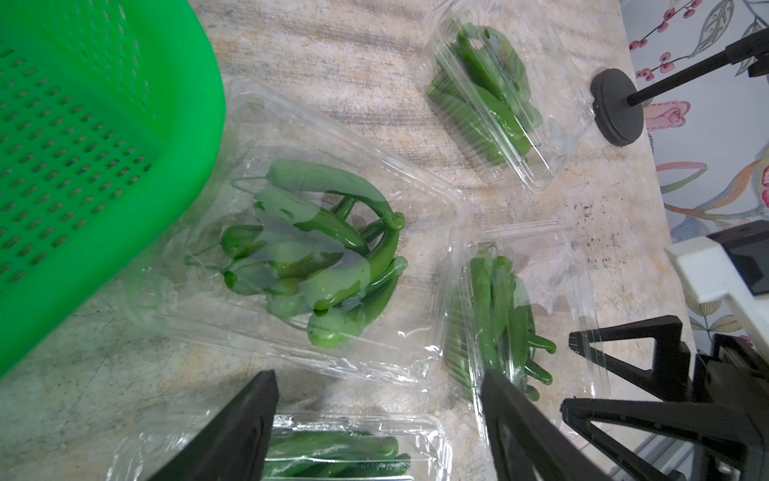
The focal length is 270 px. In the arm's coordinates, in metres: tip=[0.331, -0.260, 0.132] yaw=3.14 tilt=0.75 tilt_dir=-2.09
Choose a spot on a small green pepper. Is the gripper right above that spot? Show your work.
Small green pepper: pixel (281, 204)
Going straight down, the gripper lands at: (332, 346)
Offset right in the image ≈ -0.030 m
Offset up in the image ≈ 0.080 m
Image right, in the arm's axes = (cos(yaw), sin(yaw)) = (cos(3.14), sin(3.14)) = (-1.000, 0.002)
Image up, in the arm's axes = (-sin(yaw), cos(yaw)) = (-0.002, -1.000)
Move = offset right × image right + offset up × image up = -0.030 × (-1.000, 0.002) + 0.080 × (-0.002, -1.000) = (0.030, -0.080) m
Target = tip + move = (0.331, -0.260) + (0.030, -0.080) = (0.361, -0.340) m
Length of the move = √(0.030² + (-0.080)²) = 0.085 m
Lined up (within 0.02 m)? 0.085 ≥ 0.02, so no
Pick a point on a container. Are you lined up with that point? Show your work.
Container: pixel (180, 299)
Going straight down, the gripper lands at: (332, 346)
Offset right in the image ≈ -0.086 m
Offset up in the image ≈ 0.025 m
Image right, in the arm's axes = (cos(yaw), sin(yaw)) = (cos(3.14), sin(3.14)) = (-1.000, 0.002)
Image up, in the arm's axes = (-sin(yaw), cos(yaw)) = (-0.002, -1.000)
Move = offset right × image right + offset up × image up = -0.086 × (-1.000, 0.002) + 0.025 × (-0.002, -1.000) = (0.086, -0.025) m
Target = tip + move = (0.331, -0.260) + (0.086, -0.025) = (0.417, -0.285) m
Length of the move = √(0.086² + (-0.025)²) = 0.090 m
Lined up (within 0.02 m)? 0.090 ≥ 0.02, so no
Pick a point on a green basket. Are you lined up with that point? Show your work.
Green basket: pixel (113, 92)
Going straight down, the gripper lands at: (332, 346)
Offset right in the image ≈ -0.126 m
Offset up in the image ≈ 0.140 m
Image right, in the arm's axes = (cos(yaw), sin(yaw)) = (cos(3.14), sin(3.14)) = (-1.000, 0.002)
Image up, in the arm's axes = (-sin(yaw), cos(yaw)) = (-0.002, -1.000)
Move = offset right × image right + offset up × image up = -0.126 × (-1.000, 0.002) + 0.140 × (-0.002, -1.000) = (0.126, -0.140) m
Target = tip + move = (0.331, -0.260) + (0.126, -0.140) = (0.457, -0.400) m
Length of the move = √(0.126² + (-0.140)²) = 0.188 m
Lined up (within 0.02 m)? 0.188 ≥ 0.02, so no
